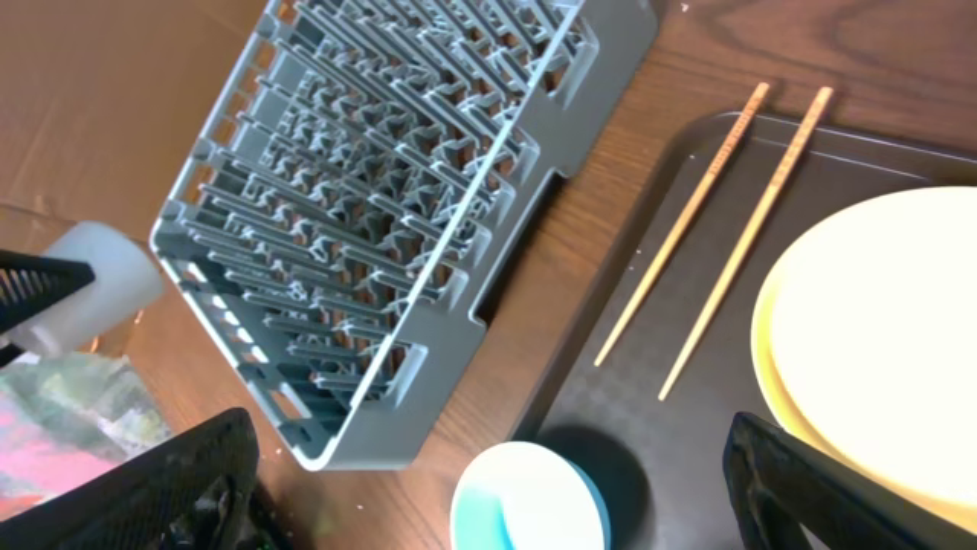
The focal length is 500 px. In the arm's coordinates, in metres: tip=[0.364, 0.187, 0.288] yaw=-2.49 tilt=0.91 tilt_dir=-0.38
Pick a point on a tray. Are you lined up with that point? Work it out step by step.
Tray: pixel (632, 437)
Where the gripper would land if lowered straight down: (727, 440)
Gap right in the picture ≈ -0.064 m
Gap up in the picture ≈ 0.001 m
Picture right, in the arm's axes = (cos(yaw), sin(yaw)) = (cos(-2.49), sin(-2.49)) = (-0.795, -0.606)
Picture up, in the arm's axes = (-sin(yaw), cos(yaw)) = (0.606, -0.795)
Move = gap right · picture right + gap up · picture up = -0.064 · (-0.795, -0.606) + 0.001 · (0.606, -0.795) = (0.051, 0.038) m
Target = tip + move = (0.364, 0.187) + (0.051, 0.038) = (0.415, 0.225) m
Distance to move = √(0.051² + 0.038²) = 0.064 m
Lined up (within 0.02 m)? 0.064 ≥ 0.02, so no
